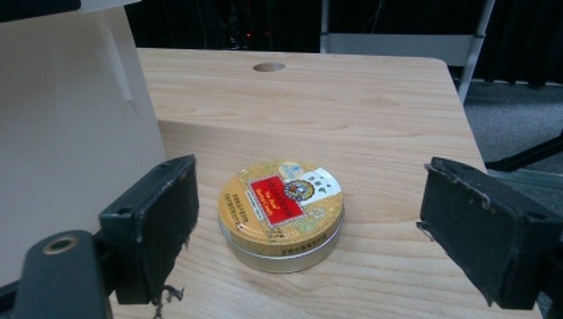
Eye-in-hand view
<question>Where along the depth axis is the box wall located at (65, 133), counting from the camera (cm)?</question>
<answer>It's roughly 14.0 cm from the lens.</answer>
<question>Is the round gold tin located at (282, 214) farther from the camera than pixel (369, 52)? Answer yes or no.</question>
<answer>no</answer>
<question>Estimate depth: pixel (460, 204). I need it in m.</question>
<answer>Roughly 0.078 m.</answer>
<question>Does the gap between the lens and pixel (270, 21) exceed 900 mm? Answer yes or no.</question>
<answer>yes</answer>
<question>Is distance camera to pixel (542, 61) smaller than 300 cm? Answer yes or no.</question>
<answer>yes</answer>
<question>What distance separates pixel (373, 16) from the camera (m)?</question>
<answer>It's roughly 1.598 m from the lens.</answer>
